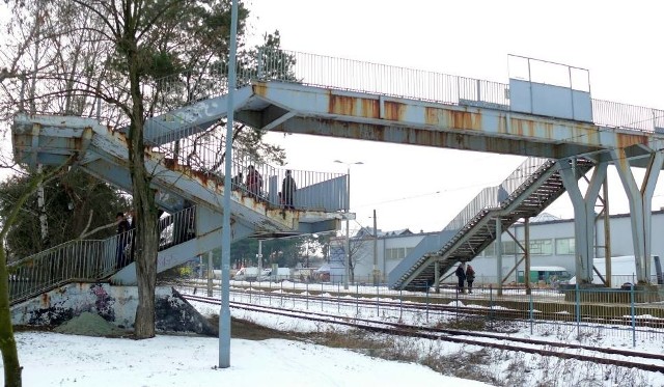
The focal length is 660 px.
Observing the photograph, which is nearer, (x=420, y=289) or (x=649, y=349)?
(x=649, y=349)

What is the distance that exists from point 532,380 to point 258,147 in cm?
1868

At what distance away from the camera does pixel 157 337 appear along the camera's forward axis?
1630 cm

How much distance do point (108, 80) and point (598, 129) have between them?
57.8 ft

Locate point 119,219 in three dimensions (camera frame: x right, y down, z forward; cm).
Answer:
(-621, 76, 1934)

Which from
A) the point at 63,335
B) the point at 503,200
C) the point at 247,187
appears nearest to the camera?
the point at 63,335

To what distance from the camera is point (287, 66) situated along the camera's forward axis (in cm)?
1992

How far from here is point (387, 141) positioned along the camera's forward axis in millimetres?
22766

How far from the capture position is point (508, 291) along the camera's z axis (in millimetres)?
37688

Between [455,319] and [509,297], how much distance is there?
6.57 meters

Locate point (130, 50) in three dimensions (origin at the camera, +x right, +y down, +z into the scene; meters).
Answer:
(-4.89, -3.47, 16.02)

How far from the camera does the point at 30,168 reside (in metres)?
19.7

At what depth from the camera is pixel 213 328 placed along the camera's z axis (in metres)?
18.2

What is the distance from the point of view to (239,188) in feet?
59.8

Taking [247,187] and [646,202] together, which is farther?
[646,202]

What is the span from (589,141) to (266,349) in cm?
1600

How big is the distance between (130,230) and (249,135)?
10.5 m

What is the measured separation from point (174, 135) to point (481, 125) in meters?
10.3

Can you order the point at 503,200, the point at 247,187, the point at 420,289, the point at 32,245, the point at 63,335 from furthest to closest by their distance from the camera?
the point at 420,289
the point at 503,200
the point at 32,245
the point at 247,187
the point at 63,335

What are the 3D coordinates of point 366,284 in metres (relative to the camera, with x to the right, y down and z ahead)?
(2.73, 7.17, 51.91)

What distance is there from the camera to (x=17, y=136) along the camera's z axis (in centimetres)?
1609

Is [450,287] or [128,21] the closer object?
[128,21]

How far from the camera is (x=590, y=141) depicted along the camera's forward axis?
24.9 m
